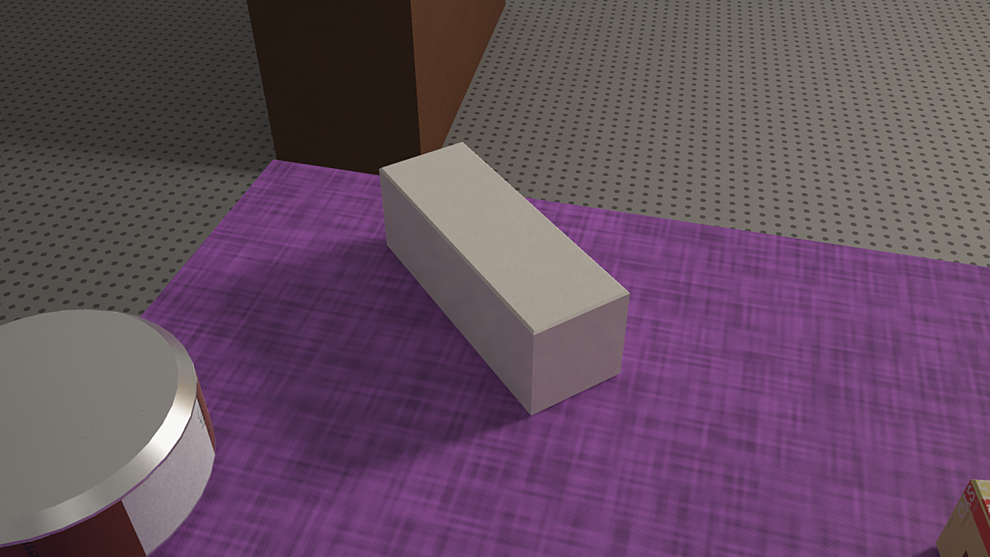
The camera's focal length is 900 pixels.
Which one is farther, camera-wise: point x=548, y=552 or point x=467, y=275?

Point x=467, y=275.

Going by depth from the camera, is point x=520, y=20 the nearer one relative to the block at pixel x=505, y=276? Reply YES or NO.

NO.

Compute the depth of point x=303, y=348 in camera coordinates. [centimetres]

31.2 centimeters.

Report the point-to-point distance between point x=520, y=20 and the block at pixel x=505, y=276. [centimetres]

189.1 centimeters.

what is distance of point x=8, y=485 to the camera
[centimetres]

22.5 centimeters.

